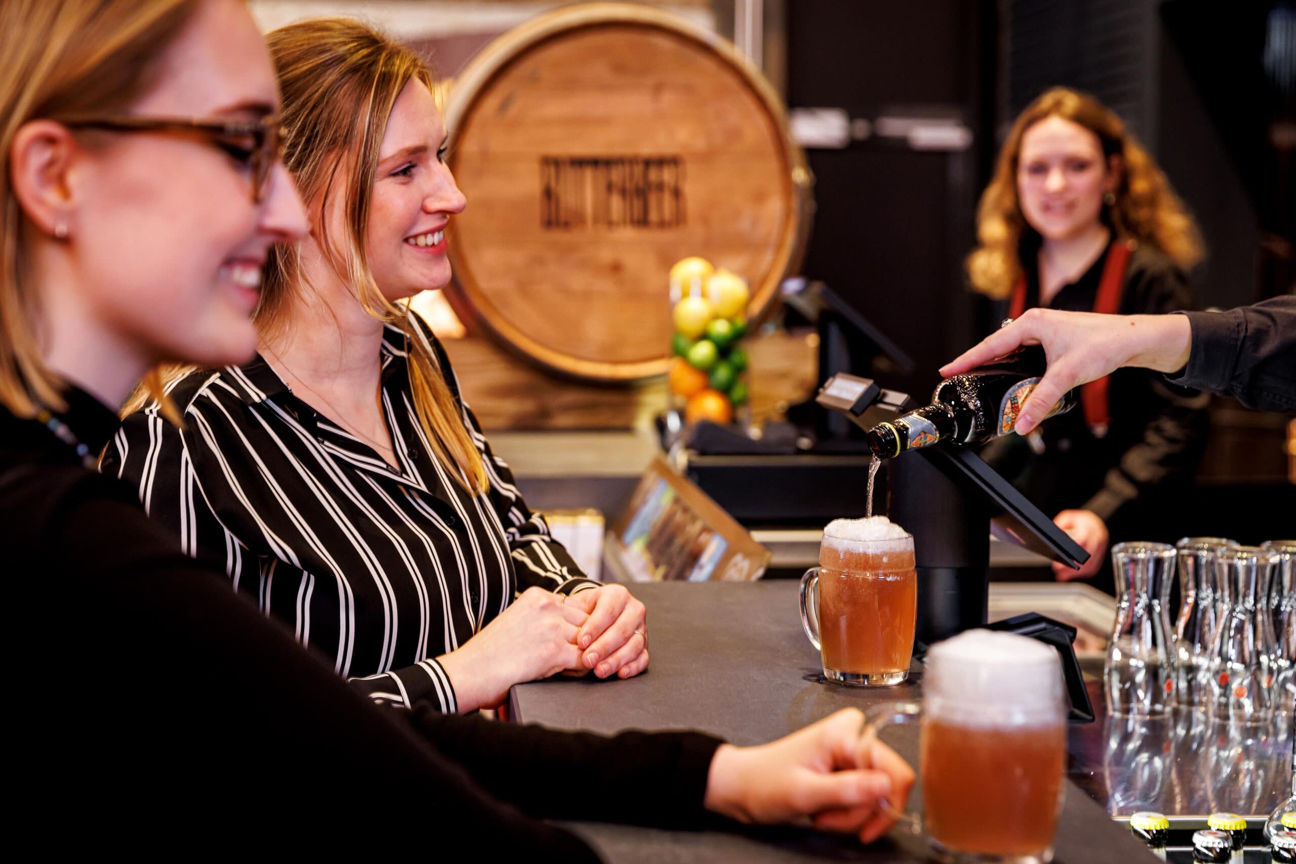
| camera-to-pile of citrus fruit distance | 9.5 ft. |
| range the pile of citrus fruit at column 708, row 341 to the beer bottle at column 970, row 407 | 4.4 ft. |
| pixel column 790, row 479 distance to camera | 8.3 ft. |
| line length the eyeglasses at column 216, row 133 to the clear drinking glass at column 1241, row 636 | 3.2 ft. |
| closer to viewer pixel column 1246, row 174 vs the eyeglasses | The eyeglasses. |
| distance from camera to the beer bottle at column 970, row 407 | 5.1 ft. |
